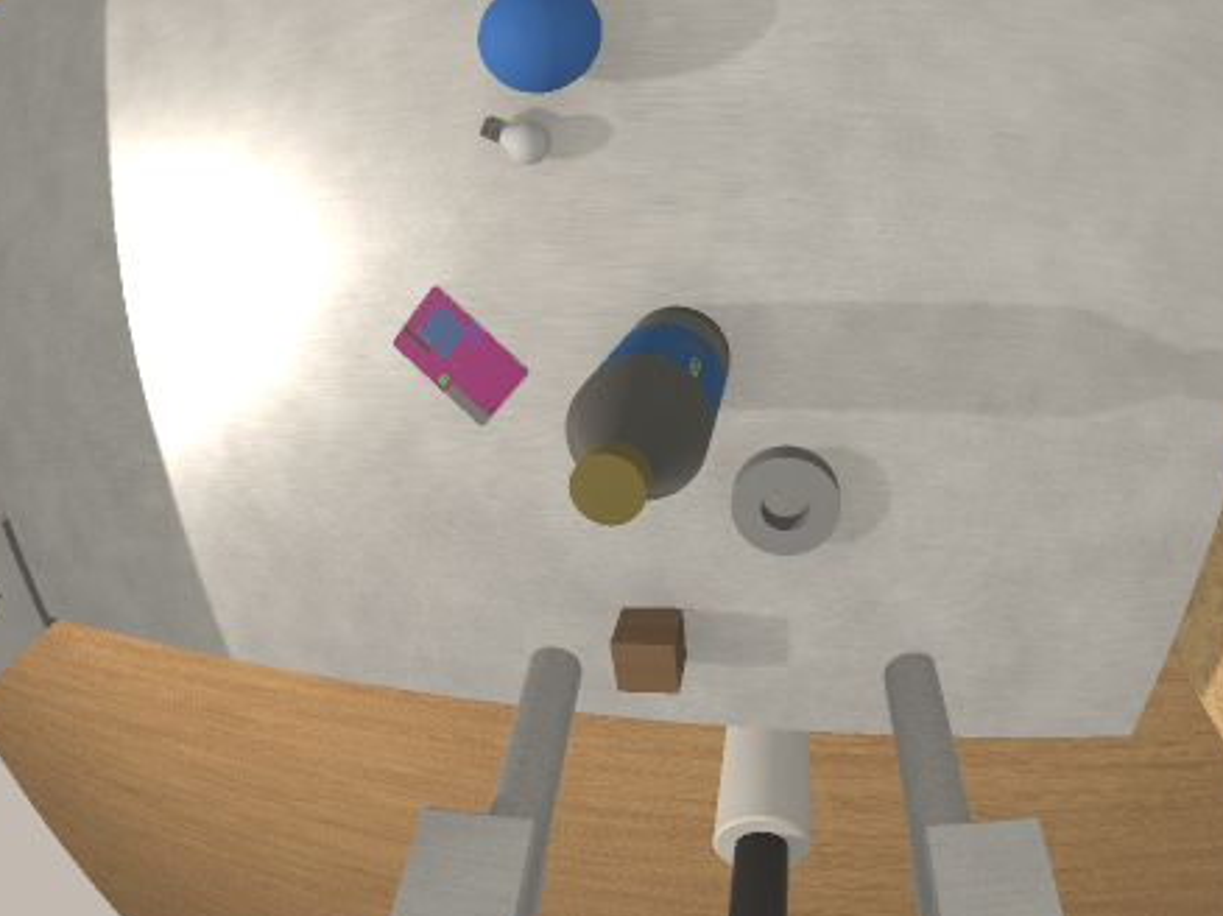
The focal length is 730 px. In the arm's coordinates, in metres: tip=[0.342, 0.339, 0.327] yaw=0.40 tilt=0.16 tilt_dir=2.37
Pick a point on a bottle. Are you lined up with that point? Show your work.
Bottle: pixel (646, 414)
Going straight down, the gripper lands at: (769, 338)
Gap right in the picture ≈ -0.045 m
Gap up in the picture ≈ 0.004 m
Picture right, in the arm's axes = (cos(yaw), sin(yaw)) = (cos(0.40), sin(0.40)) = (0.921, 0.389)
Picture up, in the arm's axes = (-sin(yaw), cos(yaw)) = (-0.389, 0.921)
Move = gap right × picture right + gap up × picture up = -0.045 × (0.921, 0.389) + 0.004 × (-0.389, 0.921) = (-0.043, -0.014) m
Goal = tip + move = (0.342, 0.339) + (-0.043, -0.014) = (0.299, 0.325) m
Length of the move = √((-0.043)² + (-0.014)²) = 0.045 m
Lined up (within 0.02 m)? 0.045 ≥ 0.02, so no
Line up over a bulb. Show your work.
Bulb: pixel (520, 138)
Going straight down, the gripper lands at: (769, 338)
Gap right in the picture ≈ -0.138 m
Gap up in the picture ≈ 0.123 m
Picture right, in the arm's axes = (cos(yaw), sin(yaw)) = (cos(0.40), sin(0.40)) = (0.921, 0.389)
Picture up, in the arm's axes = (-sin(yaw), cos(yaw)) = (-0.389, 0.921)
Move = gap right × picture right + gap up × picture up = -0.138 × (0.921, 0.389) + 0.123 × (-0.389, 0.921) = (-0.175, 0.060) m
Goal = tip + move = (0.342, 0.339) + (-0.175, 0.060) = (0.167, 0.399) m
Length of the move = √((-0.175)² + 0.060²) = 0.185 m
Lined up to begin with (within 0.02 m)? 0.185 ≥ 0.02, so no
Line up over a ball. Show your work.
Ball: pixel (540, 34)
Going straight down, the gripper lands at: (769, 338)
Gap right in the picture ≈ -0.112 m
Gap up in the picture ≈ 0.174 m
Picture right, in the arm's axes = (cos(yaw), sin(yaw)) = (cos(0.40), sin(0.40)) = (0.921, 0.389)
Picture up, in the arm's axes = (-sin(yaw), cos(yaw)) = (-0.389, 0.921)
Move = gap right × picture right + gap up × picture up = -0.112 × (0.921, 0.389) + 0.174 × (-0.389, 0.921) = (-0.171, 0.117) m
Goal = tip + move = (0.342, 0.339) + (-0.171, 0.117) = (0.171, 0.456) m
Length of the move = √((-0.171)² + 0.117²) = 0.207 m
Lined up to begin with (within 0.02 m)? 0.207 ≥ 0.02, so no
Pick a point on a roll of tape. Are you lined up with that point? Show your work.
Roll of tape: pixel (774, 526)
Going straight down, the gripper lands at: (769, 338)
Gap right in the picture ≈ 0.008 m
Gap up in the picture ≈ -0.120 m
Picture right, in the arm's axes = (cos(yaw), sin(yaw)) = (cos(0.40), sin(0.40)) = (0.921, 0.389)
Picture up, in the arm's axes = (-sin(yaw), cos(yaw)) = (-0.389, 0.921)
Move = gap right × picture right + gap up × picture up = 0.008 × (0.921, 0.389) + (-0.120) × (-0.389, 0.921) = (0.054, -0.107) m
Goal = tip + move = (0.342, 0.339) + (0.054, -0.107) = (0.396, 0.232) m
Length of the move = √(0.054² + (-0.107)²) = 0.120 m
Lined up (within 0.02 m)? 0.120 ≥ 0.02, so no
